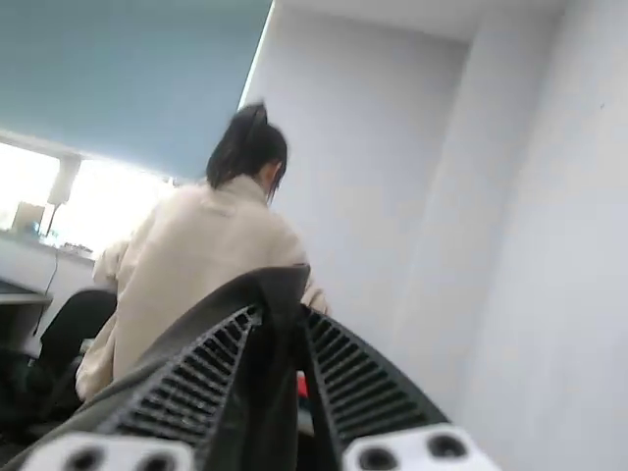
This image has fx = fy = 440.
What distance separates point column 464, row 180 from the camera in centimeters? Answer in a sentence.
The photo places point column 464, row 180 at a depth of 183 cm.
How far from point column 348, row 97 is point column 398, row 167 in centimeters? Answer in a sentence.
From point column 398, row 167 to point column 348, row 97 it is 42 cm.
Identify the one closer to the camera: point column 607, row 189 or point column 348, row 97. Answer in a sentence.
In this photo, of point column 607, row 189 and point column 348, row 97, the one closer to the camera is point column 607, row 189.
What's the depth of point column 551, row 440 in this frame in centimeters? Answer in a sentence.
Point column 551, row 440 lies at roughly 105 cm from the camera.
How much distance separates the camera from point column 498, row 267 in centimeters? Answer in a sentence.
Point column 498, row 267 lies at roughly 168 cm from the camera.
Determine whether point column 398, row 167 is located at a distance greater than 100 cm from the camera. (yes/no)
Yes
